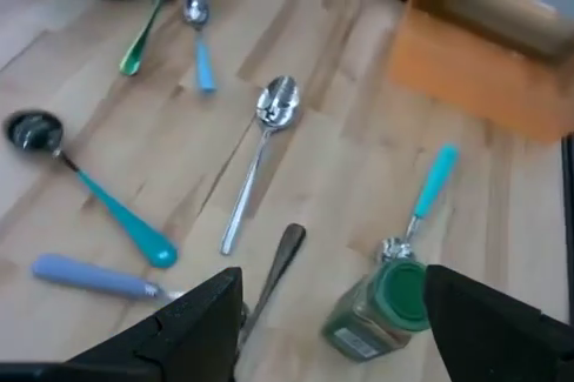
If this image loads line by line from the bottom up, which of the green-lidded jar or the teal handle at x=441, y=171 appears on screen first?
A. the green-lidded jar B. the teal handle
A
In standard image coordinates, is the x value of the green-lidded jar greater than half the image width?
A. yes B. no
A
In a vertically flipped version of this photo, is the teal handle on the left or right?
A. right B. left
A
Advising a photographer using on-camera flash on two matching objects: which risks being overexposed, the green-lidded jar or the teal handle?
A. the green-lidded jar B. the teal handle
A
